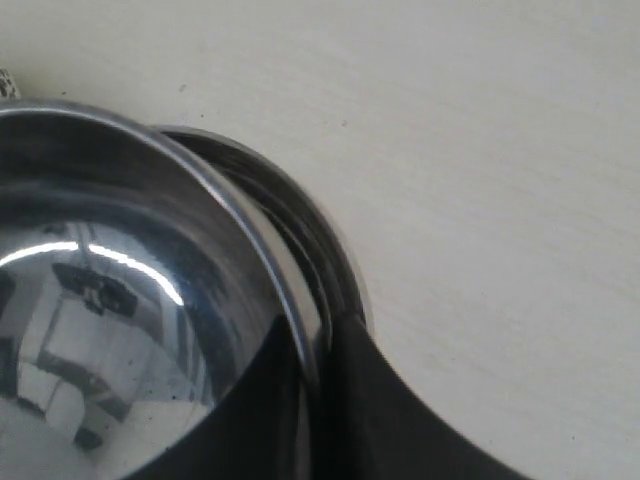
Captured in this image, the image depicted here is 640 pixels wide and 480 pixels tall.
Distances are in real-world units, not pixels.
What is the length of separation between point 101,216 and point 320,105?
0.104m

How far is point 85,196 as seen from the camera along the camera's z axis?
0.145 m

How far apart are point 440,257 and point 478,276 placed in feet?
0.051

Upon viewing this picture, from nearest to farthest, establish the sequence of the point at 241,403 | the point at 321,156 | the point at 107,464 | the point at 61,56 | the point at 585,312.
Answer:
the point at 241,403, the point at 107,464, the point at 585,312, the point at 321,156, the point at 61,56

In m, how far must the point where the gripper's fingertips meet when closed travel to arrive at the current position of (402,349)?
0.083

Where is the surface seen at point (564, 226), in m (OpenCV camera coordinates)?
(0.091, 0.002, 0.183)

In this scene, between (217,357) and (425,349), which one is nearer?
(217,357)

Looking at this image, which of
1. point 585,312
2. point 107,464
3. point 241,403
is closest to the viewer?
point 241,403

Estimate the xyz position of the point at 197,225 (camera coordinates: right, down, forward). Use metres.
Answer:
(-0.035, 0.001, 0.141)

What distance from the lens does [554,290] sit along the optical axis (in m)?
0.182

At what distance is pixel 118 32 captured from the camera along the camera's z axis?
242 mm

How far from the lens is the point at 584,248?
0.181 meters

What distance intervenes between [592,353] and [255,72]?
175 mm

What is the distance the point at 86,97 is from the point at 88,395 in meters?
0.157

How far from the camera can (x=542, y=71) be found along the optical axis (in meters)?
0.190

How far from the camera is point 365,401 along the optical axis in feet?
0.259

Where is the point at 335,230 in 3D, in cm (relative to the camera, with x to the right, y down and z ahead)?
(0.7, 0.4, 20.4)

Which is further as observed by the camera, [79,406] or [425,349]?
[425,349]

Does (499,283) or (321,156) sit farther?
(321,156)

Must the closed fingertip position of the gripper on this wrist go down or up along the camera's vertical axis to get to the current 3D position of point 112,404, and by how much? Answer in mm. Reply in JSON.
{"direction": "down", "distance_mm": 21}

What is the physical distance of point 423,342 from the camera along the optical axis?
0.192 m

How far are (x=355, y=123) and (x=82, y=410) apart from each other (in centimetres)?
14.2

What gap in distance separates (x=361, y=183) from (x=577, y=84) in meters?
0.089

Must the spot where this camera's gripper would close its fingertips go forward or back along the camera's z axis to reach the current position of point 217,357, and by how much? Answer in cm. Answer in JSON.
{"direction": "forward", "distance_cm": 2.2}

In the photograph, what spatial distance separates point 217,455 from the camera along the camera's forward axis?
0.063 metres

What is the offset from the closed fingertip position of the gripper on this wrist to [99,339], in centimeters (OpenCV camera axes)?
(-6.3, 0.3, 2.4)

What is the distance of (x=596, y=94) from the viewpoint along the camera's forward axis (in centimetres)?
18.5
